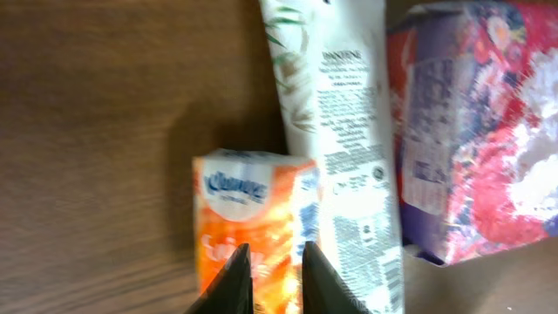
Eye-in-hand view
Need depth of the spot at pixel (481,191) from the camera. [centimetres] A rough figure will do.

roughly 13 centimeters

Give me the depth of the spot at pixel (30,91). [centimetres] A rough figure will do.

roughly 13 centimeters

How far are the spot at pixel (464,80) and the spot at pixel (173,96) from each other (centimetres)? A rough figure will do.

roughly 14 centimeters

